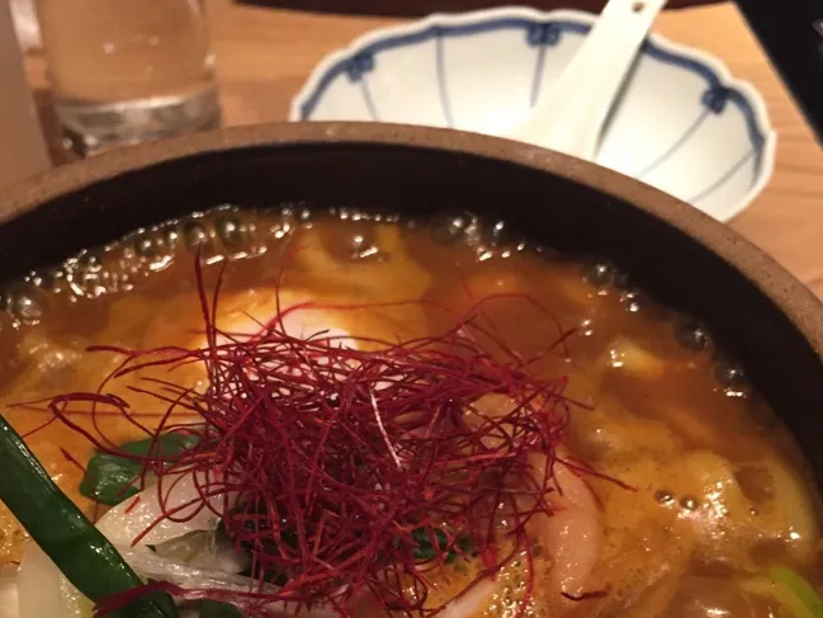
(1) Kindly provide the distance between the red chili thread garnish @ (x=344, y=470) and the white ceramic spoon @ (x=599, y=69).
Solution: about 17.9 centimetres
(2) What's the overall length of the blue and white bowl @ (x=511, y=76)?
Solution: about 12.5 centimetres
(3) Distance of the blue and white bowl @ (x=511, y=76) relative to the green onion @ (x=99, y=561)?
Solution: about 24.6 centimetres
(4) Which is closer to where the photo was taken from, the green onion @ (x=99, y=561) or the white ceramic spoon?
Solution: the green onion
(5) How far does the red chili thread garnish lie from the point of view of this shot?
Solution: about 32.7 centimetres
